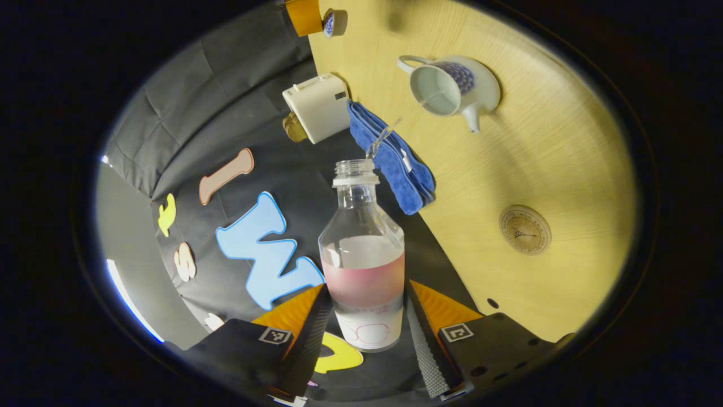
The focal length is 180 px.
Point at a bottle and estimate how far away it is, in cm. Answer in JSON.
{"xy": [362, 236], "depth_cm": 10.1}
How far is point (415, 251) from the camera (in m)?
0.509
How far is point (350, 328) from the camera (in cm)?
11.0
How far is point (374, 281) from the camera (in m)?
0.100
